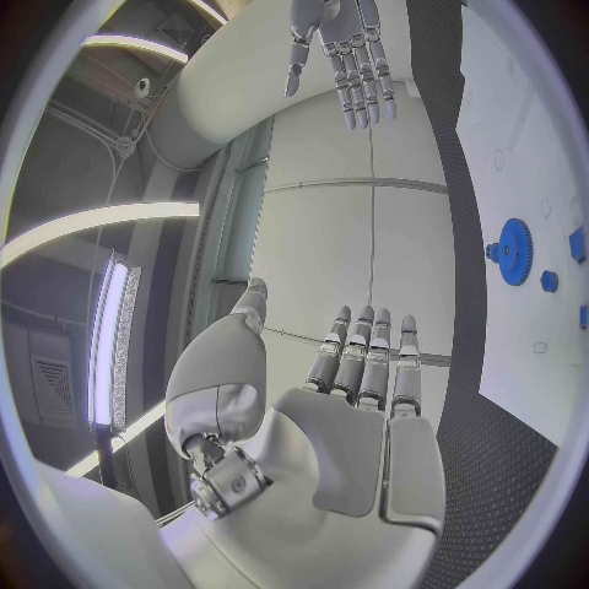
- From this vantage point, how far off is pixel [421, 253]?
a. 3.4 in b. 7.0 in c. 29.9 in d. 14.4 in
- c
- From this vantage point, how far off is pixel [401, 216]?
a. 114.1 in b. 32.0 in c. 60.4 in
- b
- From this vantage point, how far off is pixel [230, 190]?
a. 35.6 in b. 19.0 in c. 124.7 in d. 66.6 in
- d
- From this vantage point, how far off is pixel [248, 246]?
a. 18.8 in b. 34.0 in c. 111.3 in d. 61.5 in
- d
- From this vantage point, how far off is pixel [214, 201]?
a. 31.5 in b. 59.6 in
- b
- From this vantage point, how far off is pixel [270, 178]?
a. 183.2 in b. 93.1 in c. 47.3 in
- c
